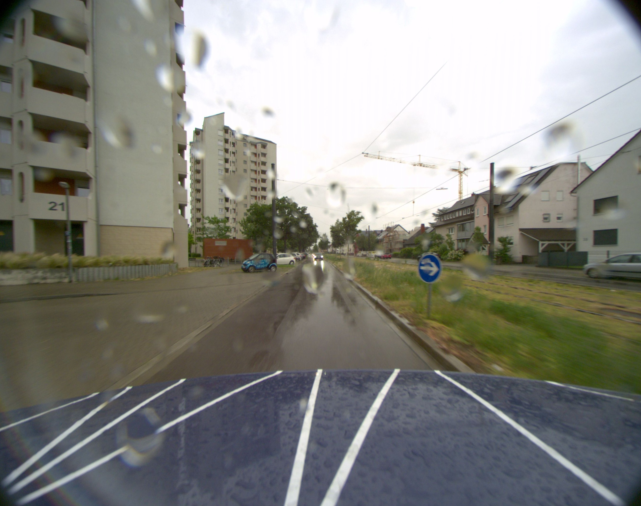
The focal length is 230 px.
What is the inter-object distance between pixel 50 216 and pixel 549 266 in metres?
34.8

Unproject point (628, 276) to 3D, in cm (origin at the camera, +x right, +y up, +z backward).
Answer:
(1552, -117, -1154)

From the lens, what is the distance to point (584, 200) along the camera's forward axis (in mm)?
21620

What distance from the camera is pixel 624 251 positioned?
18.8m

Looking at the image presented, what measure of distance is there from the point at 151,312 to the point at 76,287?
7219 mm

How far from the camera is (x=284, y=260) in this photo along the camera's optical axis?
27.4 metres

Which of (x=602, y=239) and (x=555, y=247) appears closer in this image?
(x=602, y=239)

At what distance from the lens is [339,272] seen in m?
18.5

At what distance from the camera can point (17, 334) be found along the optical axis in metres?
4.63

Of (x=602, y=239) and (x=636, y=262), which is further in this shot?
(x=602, y=239)

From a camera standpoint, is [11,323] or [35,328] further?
[11,323]

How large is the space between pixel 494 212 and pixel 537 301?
2934 cm

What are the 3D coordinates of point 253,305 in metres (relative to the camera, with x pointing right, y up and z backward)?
(-2.16, -1.68, -7.32)

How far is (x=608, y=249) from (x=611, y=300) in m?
19.1

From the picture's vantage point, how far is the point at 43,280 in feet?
33.8

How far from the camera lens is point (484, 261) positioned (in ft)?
99.1

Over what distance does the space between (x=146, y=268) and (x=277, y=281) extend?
24.7 feet

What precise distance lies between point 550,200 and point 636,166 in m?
10.5

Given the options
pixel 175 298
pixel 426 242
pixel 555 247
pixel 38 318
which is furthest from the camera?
pixel 426 242

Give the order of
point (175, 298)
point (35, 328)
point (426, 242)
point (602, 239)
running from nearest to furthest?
point (35, 328) → point (175, 298) → point (602, 239) → point (426, 242)

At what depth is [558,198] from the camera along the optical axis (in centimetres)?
2819

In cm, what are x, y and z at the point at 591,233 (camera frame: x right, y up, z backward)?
(2491, 177, -2112)

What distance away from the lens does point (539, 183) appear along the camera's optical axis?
28.2 m
